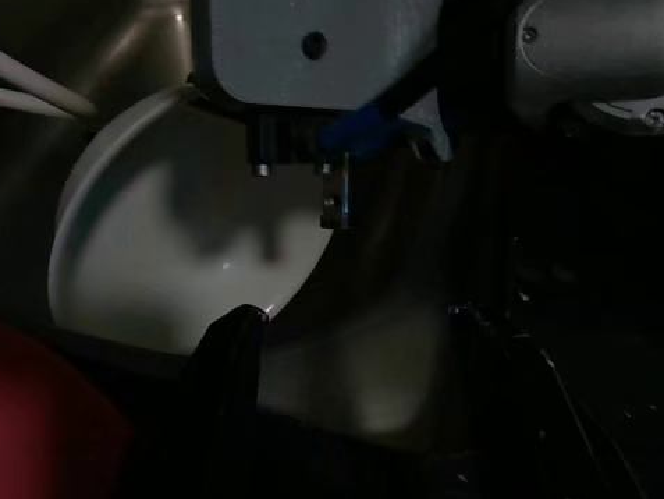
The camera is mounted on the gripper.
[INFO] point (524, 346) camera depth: 86 mm.
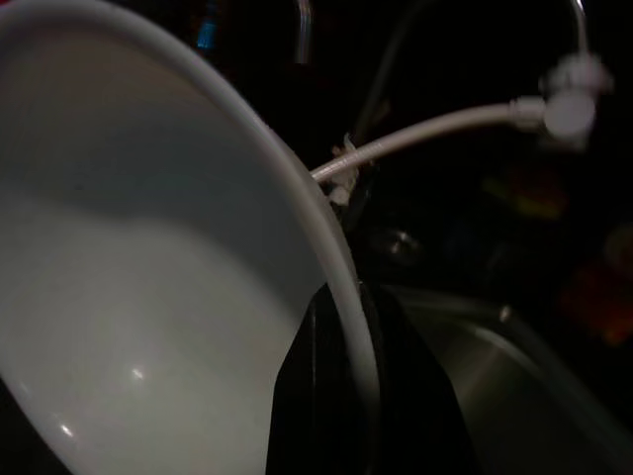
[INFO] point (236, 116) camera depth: 65 mm.
